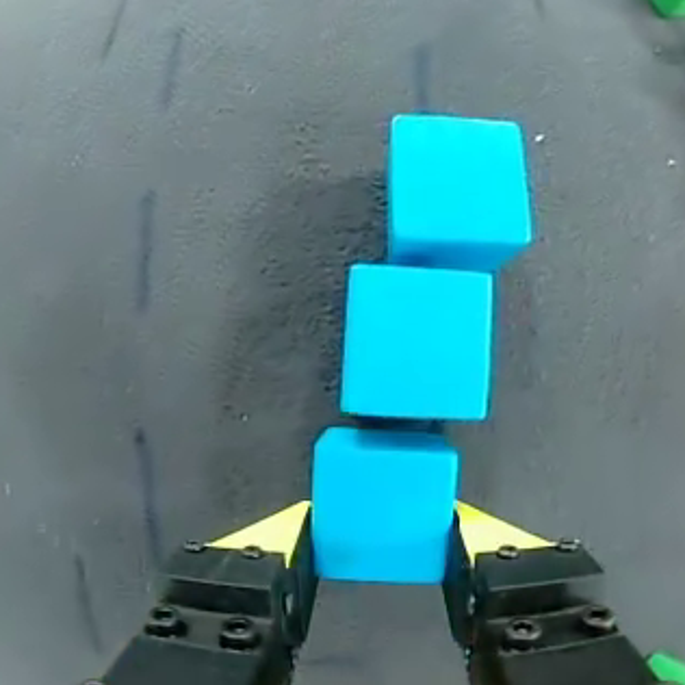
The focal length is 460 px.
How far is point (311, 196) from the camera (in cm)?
12.1
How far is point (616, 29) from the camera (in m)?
0.13
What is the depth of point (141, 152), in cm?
12.1
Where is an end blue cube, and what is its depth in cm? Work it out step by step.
Position in the image: (380, 503)
Edge pixels: (310, 501), (453, 512)
Apparent size = √((453 - 310)² + (512 - 501)²) = 143 px
True size ≈ 3.0 cm
Distance = focal length × true size / apparent size = 460 × 3.0 / 143 = 9.7 cm
